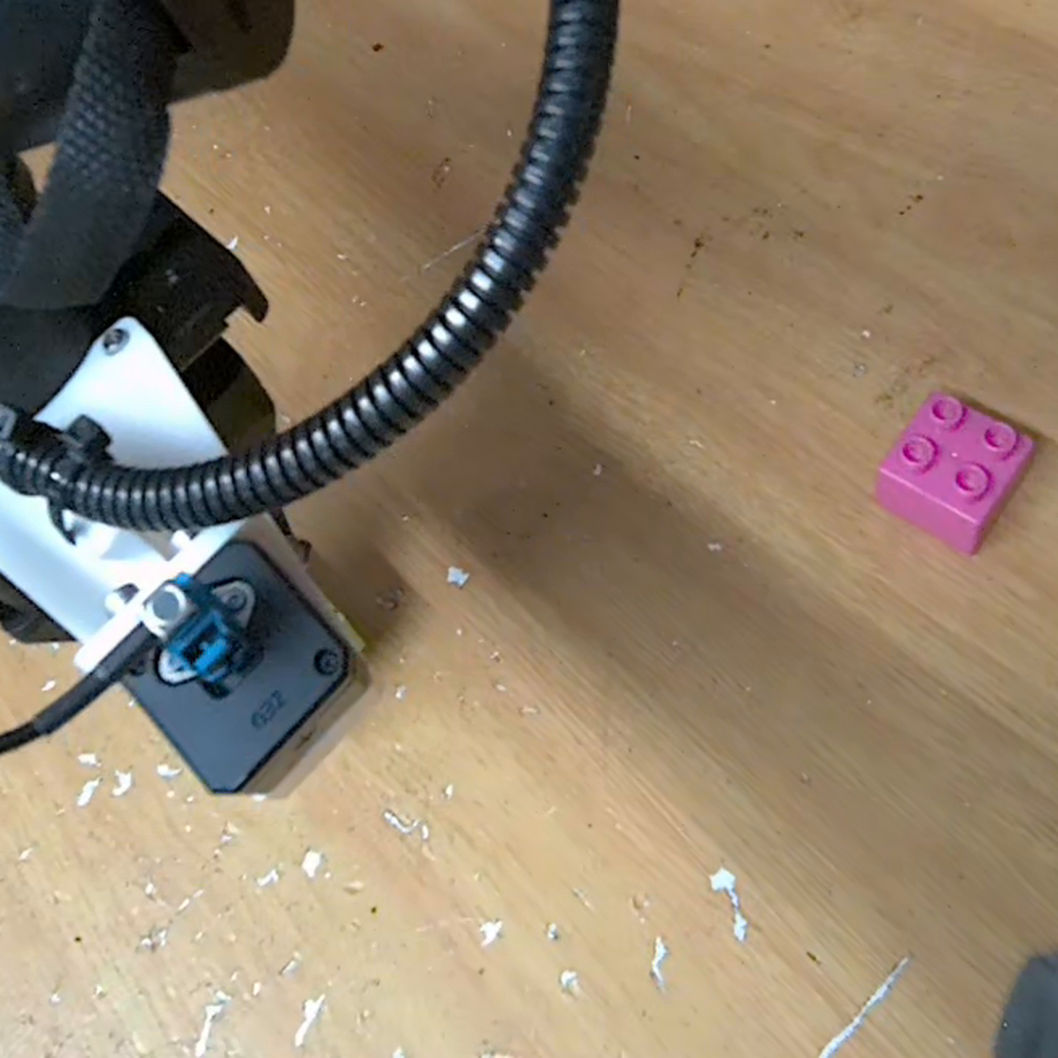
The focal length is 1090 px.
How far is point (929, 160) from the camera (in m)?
0.40
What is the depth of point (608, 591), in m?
0.34
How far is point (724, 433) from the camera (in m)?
0.36
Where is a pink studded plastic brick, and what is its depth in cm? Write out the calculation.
Pixel: (952, 470)
Edges: (918, 526), (985, 414)
Span in the image = √((985 − 918)² + (526 − 414)²) = 131 px
True span ≈ 3.6 cm
Distance from the camera = focal length × true span ÷ span in the image = 1090 × 3.6 ÷ 131 = 30.0 cm
